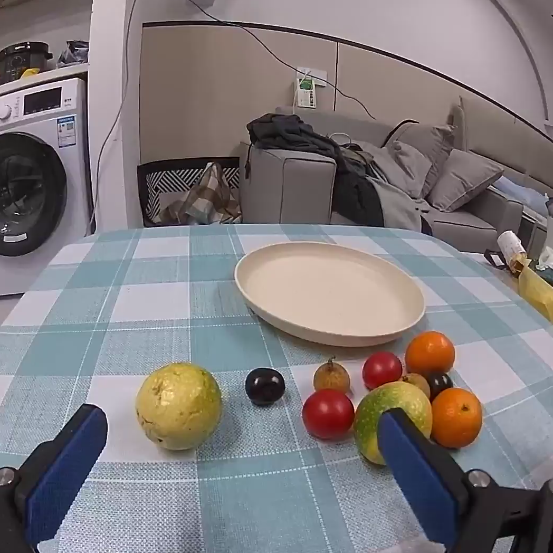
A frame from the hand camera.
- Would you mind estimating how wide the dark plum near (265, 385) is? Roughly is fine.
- 26 millimeters.
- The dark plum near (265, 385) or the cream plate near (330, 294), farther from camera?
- The cream plate.
